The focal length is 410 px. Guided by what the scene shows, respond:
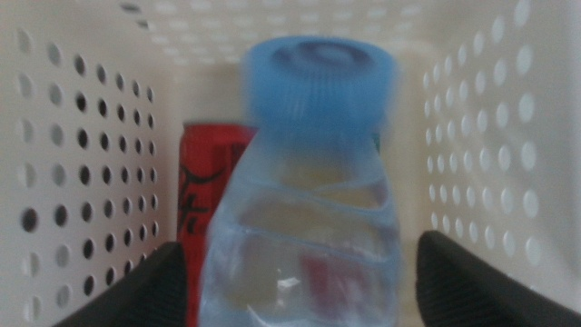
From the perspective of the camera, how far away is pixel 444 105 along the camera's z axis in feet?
0.685

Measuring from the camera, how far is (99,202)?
18.3 centimetres

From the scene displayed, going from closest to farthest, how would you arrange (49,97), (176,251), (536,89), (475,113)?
(176,251) → (536,89) → (49,97) → (475,113)

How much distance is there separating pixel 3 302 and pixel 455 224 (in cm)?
18.7

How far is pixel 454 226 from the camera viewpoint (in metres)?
0.202

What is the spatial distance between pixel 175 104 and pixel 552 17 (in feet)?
0.638

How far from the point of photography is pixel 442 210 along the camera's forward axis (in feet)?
0.700

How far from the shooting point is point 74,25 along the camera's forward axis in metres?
0.171

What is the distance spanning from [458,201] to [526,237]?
0.175ft

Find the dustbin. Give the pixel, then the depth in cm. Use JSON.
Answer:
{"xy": [82, 136], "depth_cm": 17.3}

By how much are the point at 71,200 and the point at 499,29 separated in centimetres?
18.1

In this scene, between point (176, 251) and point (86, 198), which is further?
point (86, 198)

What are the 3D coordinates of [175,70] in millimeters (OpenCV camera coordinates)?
(-71, -57, 244)

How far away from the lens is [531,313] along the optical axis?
2.95 inches

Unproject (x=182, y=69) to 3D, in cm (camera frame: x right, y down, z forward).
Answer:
(-6.7, -5.7, 24.6)

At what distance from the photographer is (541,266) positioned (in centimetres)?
13.6

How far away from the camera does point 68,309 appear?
163 mm

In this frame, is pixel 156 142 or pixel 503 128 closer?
pixel 503 128

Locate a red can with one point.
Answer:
[204,190]
